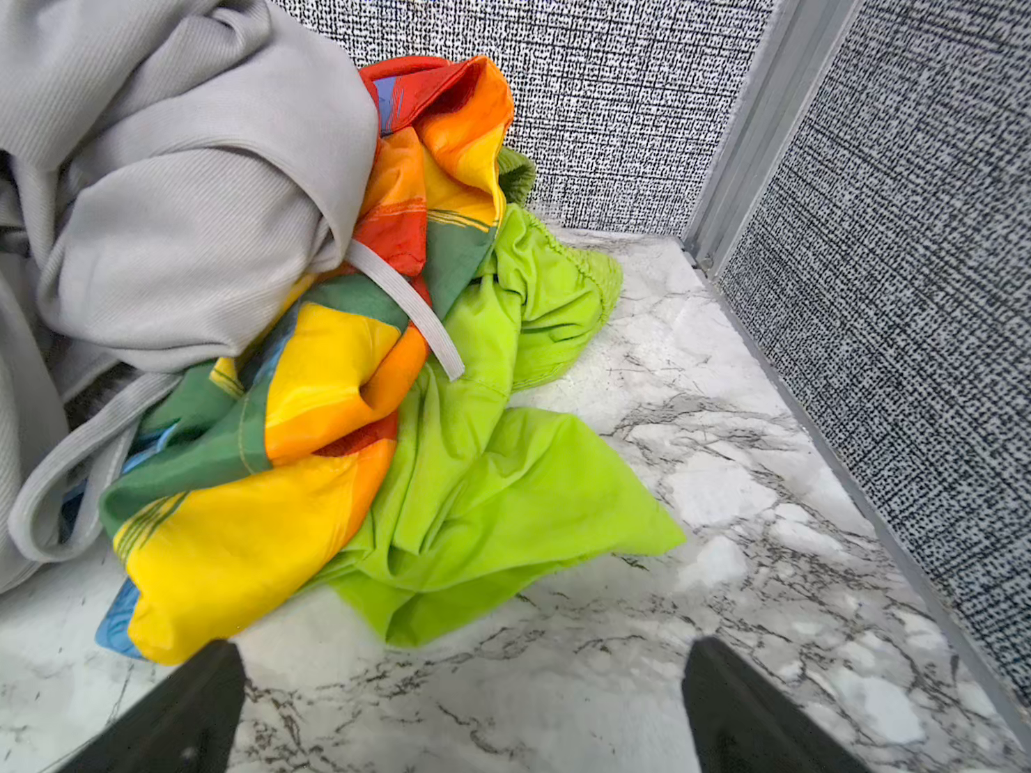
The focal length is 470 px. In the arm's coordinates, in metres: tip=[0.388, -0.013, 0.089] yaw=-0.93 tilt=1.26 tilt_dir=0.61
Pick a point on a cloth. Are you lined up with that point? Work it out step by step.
Cloth: pixel (231, 514)
Where the gripper would land if lowered vertically: (438, 762)
Gap right in the image ≈ -0.069 m
Gap up in the image ≈ 0.049 m
Image right, in the arm's axes = (cos(yaw), sin(yaw)) = (cos(-0.93), sin(-0.93)) = (0.598, -0.802)
Image up, in the arm's axes = (-sin(yaw), cos(yaw)) = (0.802, 0.598)
Move = gap right × image right + gap up × image up = -0.069 × (0.598, -0.802) + 0.049 × (0.802, 0.598) = (-0.002, 0.085) m
New position = tip + move = (0.388, -0.013) + (-0.002, 0.085) = (0.386, 0.072) m
Distance to move = √((-0.002)² + 0.085²) = 0.085 m
Lined up (within 0.02 m)? 0.085 ≥ 0.02, so no
